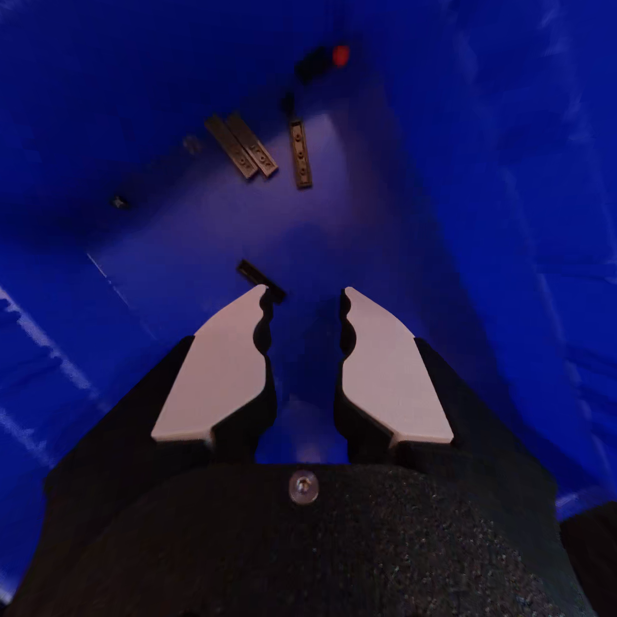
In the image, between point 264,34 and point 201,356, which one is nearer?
point 201,356

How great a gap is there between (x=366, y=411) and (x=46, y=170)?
6.06 inches

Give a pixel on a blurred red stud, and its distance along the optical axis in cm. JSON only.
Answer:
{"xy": [340, 55], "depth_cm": 12.4}

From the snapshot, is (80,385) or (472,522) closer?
(472,522)

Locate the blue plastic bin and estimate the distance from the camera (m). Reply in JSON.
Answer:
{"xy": [501, 200], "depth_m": 0.107}

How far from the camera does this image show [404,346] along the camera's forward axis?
8.9 centimetres

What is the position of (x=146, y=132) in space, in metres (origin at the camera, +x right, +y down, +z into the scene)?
(-0.073, -0.079, 0.117)

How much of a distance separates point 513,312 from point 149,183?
205 mm

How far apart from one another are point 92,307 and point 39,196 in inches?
2.11

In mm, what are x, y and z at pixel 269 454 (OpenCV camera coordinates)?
(-28, 104, 184)

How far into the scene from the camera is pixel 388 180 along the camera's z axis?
0.144 metres

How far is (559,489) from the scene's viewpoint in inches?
5.81

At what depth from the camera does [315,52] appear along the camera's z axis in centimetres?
12.5

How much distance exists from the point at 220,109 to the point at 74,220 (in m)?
0.099

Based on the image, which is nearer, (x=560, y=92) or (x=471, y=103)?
(x=560, y=92)

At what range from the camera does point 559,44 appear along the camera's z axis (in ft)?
0.221

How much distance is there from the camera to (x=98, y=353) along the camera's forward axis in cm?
12.6

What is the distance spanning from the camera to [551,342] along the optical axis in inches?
4.85

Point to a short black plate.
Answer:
[257, 279]

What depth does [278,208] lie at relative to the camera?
0.478ft
